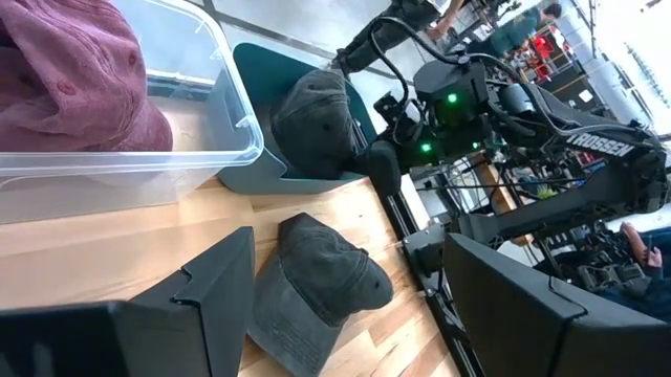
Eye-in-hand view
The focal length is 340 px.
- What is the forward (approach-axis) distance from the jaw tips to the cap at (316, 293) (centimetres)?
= 27.0
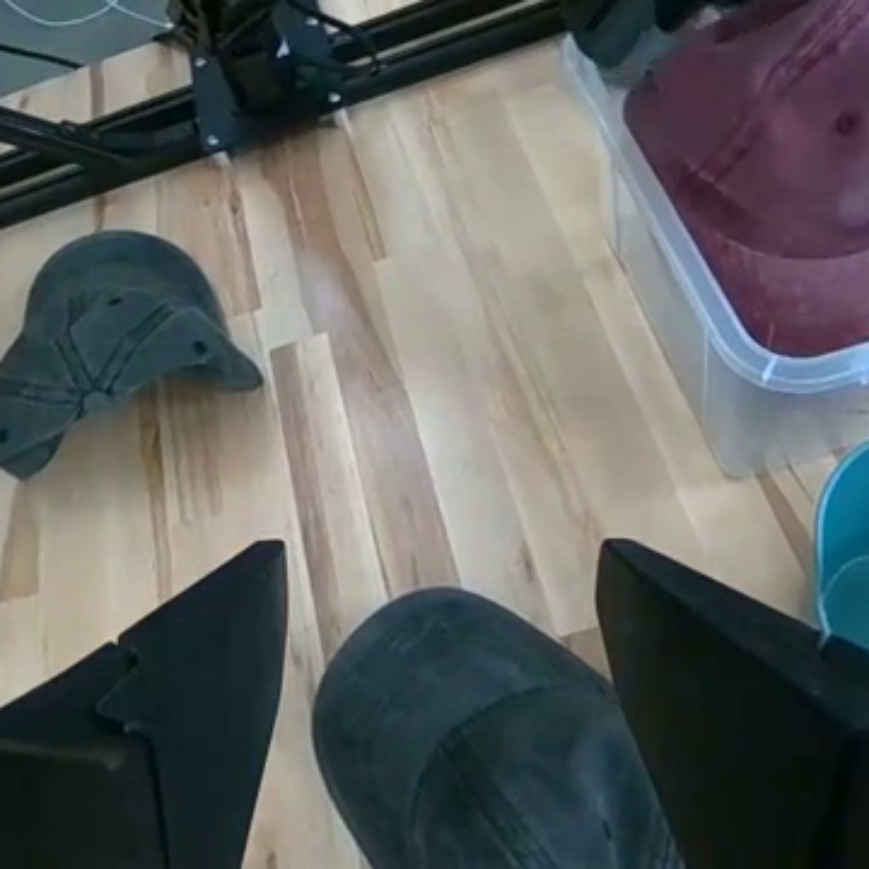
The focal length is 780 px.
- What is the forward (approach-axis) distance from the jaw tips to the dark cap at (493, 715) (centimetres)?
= 19.7
